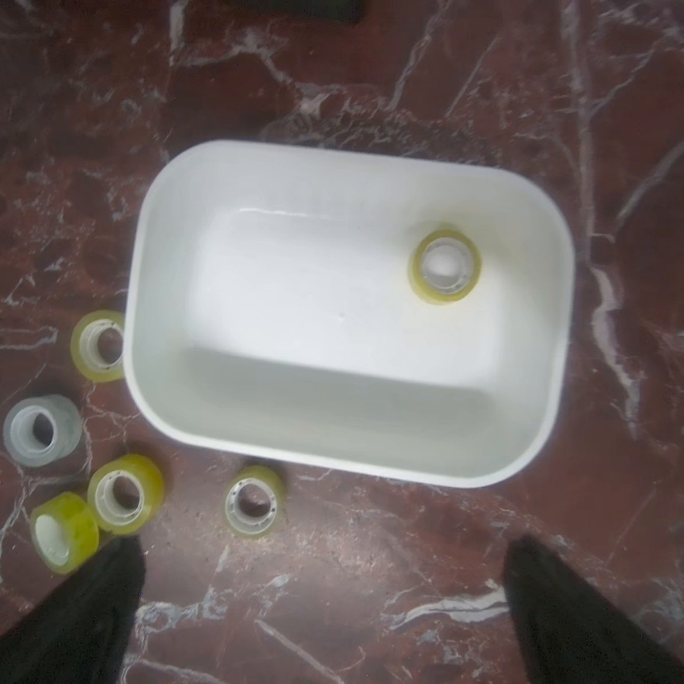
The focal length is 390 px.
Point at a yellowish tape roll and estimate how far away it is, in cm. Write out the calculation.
Location: (119, 516)
Opposite edges: (112, 462), (142, 525)
Span in pixels = sqrt((142 - 112)^2 + (525 - 462)^2) = 70 px
Real span: about 4.6 cm
Depth = focal length * real span / span in pixels = 390 * 4.6 / 70 = 25.6 cm
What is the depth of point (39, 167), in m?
0.299
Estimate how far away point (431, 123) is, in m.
0.280
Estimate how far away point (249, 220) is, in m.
0.283
